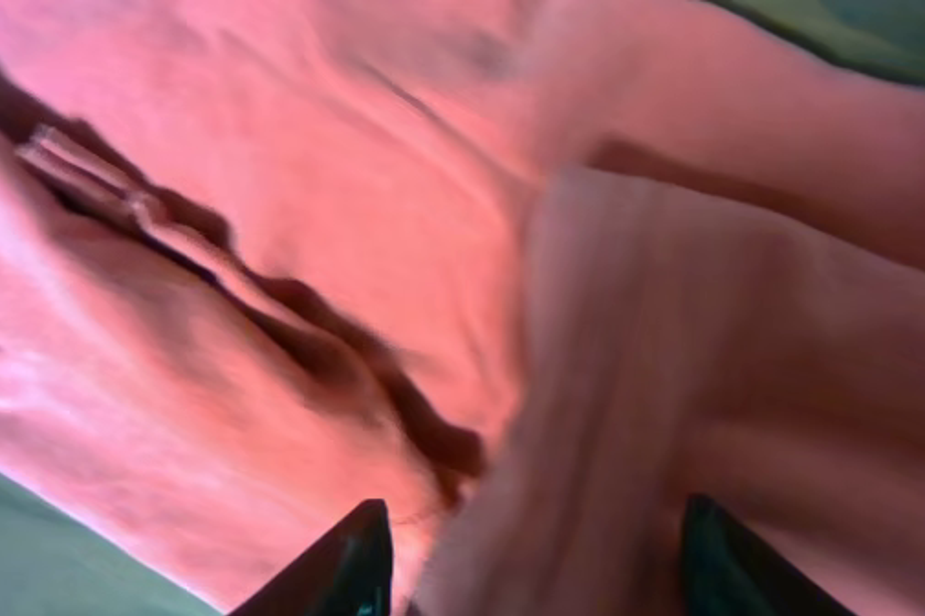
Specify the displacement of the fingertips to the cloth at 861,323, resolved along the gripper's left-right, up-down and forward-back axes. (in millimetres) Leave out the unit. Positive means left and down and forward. (-60, -27, +27)
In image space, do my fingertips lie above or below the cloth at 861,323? below
